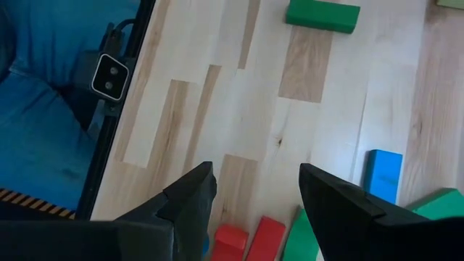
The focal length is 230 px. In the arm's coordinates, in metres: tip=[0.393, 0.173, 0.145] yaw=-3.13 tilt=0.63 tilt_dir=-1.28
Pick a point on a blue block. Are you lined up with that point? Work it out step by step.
Blue block: pixel (384, 160)
Going straight down, the gripper lands at: (273, 182)
Error right in the image ≈ 0.103 m
Error up in the image ≈ 0.018 m
Image right, in the arm's axes = (cos(yaw), sin(yaw)) = (cos(-3.13), sin(-3.13)) = (-1.000, -0.012)
Image up, in the arm's axes = (-sin(yaw), cos(yaw)) = (0.012, -1.000)
Move = error right · image right + error up · image up = 0.103 · (-1.000, -0.012) + 0.018 · (0.012, -1.000) = (-0.103, -0.019) m
Target = tip + move = (0.393, 0.173) + (-0.103, -0.019) = (0.290, 0.154) m
Distance to move = √((-0.103)² + (-0.019)²) = 0.105 m
Lined up (within 0.02 m)? 0.105 ≥ 0.02, so no
